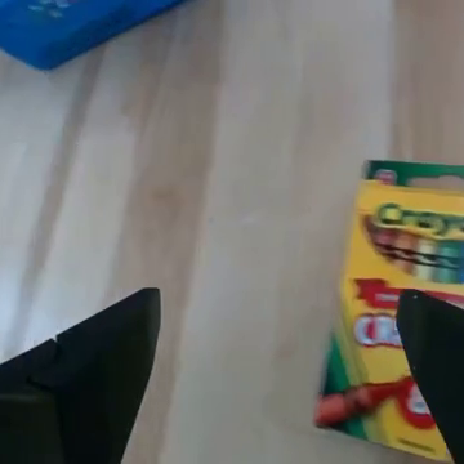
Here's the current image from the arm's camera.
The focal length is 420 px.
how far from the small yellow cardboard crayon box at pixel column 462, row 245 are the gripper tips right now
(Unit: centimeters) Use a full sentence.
The straight-line distance between the gripper tips and the small yellow cardboard crayon box is 9 cm.
